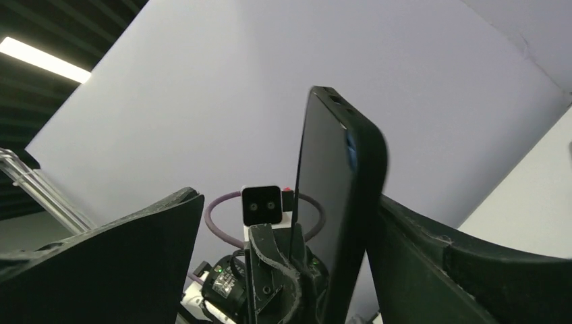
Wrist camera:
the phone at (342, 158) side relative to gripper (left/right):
Right.
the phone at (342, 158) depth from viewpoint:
10 centimeters.
